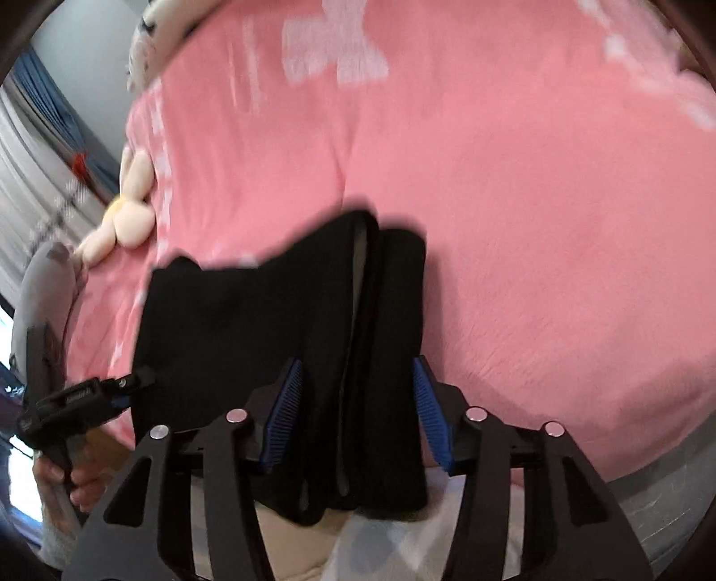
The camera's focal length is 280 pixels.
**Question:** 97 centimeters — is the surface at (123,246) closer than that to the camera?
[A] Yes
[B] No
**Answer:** [A] Yes

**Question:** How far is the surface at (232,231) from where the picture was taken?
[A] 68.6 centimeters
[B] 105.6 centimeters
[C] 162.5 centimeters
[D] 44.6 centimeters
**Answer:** [D] 44.6 centimeters

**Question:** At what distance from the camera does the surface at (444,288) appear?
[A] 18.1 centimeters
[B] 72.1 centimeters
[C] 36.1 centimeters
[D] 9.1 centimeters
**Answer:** [A] 18.1 centimeters

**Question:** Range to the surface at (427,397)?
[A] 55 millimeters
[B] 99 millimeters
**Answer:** [B] 99 millimeters

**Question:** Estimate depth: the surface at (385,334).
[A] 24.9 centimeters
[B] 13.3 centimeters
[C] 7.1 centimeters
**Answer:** [B] 13.3 centimeters

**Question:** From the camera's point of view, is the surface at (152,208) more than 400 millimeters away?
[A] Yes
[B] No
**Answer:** [A] Yes

